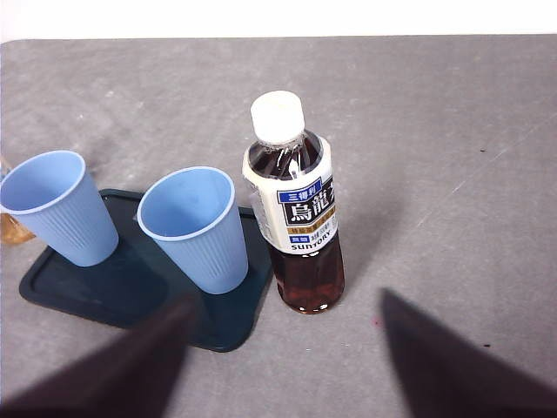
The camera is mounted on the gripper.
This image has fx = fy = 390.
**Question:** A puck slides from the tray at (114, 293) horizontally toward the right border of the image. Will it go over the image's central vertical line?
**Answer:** Yes.

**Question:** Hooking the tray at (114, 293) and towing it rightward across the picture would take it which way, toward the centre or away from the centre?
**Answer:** Toward the centre.

